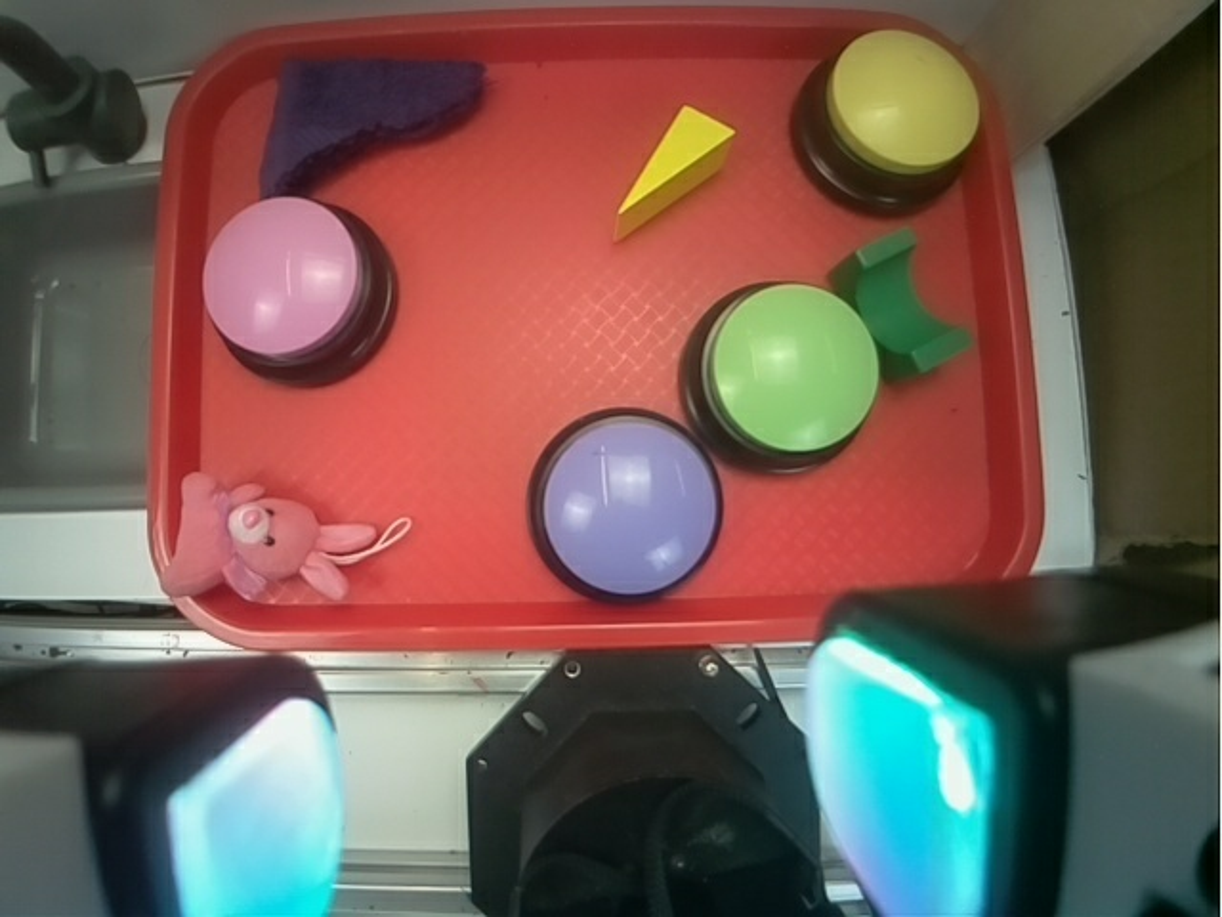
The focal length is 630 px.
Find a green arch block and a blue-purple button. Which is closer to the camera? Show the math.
Green arch block: pixel (898, 304), depth ≈ 28.8 cm
Blue-purple button: pixel (627, 503), depth ≈ 25.5 cm
Depths: 25.5 < 28.8
Closer to the camera: blue-purple button
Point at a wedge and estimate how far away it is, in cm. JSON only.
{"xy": [676, 169], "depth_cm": 27.7}
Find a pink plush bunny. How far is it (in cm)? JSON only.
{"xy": [258, 541], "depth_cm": 26.0}
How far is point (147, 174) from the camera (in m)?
0.307
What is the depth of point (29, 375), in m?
0.299
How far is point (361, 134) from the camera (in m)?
0.294
